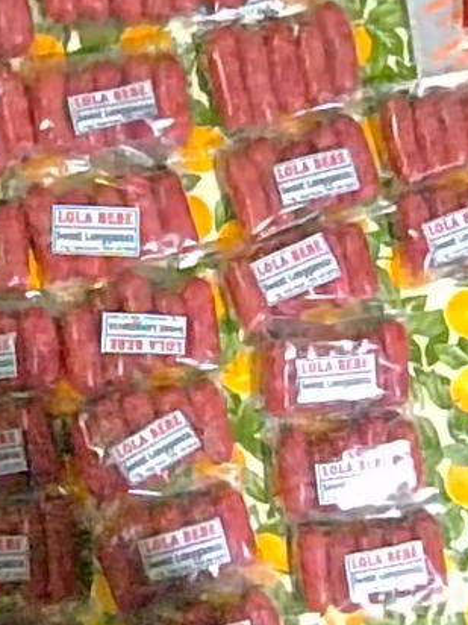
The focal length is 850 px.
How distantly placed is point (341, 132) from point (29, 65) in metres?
0.27

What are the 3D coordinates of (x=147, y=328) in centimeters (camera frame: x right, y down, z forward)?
(-7.2, 1.4, 72.5)

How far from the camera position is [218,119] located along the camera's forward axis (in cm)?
76.2

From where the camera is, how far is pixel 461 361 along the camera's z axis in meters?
0.78

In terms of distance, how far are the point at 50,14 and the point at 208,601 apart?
520 mm

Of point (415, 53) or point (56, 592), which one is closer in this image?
point (56, 592)

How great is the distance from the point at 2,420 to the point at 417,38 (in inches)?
19.72

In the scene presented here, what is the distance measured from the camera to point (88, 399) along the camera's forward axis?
2.404 feet

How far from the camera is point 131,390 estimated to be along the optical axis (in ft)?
2.42

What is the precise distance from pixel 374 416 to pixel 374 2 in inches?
14.90

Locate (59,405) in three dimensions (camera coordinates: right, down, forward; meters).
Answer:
(-0.148, 0.080, 0.732)

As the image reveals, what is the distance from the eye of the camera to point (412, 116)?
0.76 meters

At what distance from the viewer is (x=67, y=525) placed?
0.72 meters

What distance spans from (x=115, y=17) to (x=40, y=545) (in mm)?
453

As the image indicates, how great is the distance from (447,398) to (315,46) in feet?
1.11

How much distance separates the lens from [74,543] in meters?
0.72

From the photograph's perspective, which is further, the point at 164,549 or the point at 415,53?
the point at 415,53

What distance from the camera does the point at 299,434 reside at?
2.427 ft

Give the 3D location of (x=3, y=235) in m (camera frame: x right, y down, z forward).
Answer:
(-0.191, -0.063, 0.724)

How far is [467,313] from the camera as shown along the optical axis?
2.588 ft
